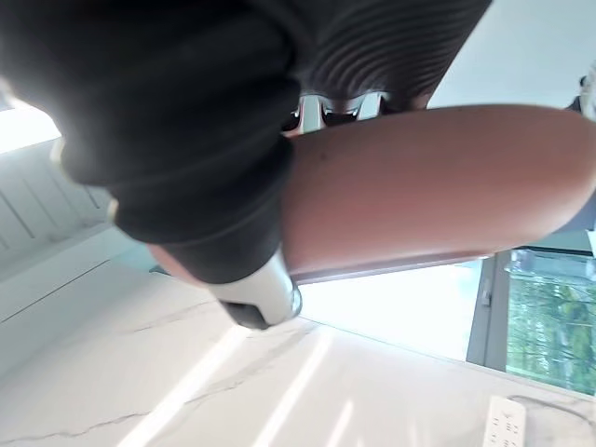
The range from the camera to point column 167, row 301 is 105 cm.
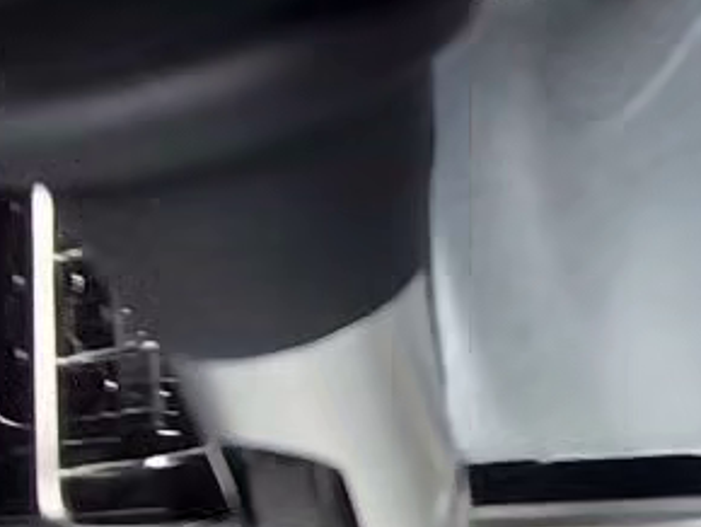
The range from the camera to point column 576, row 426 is 11 cm.
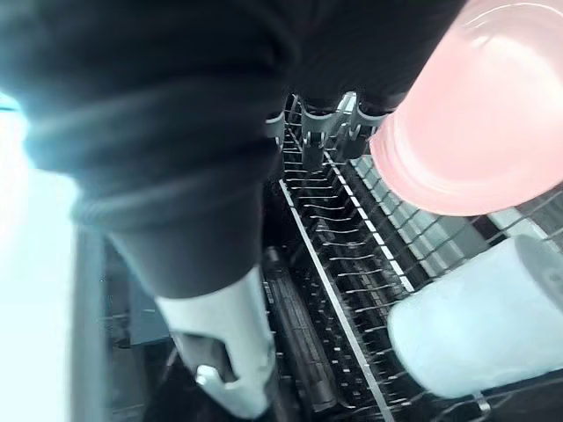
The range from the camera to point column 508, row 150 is 21 cm.
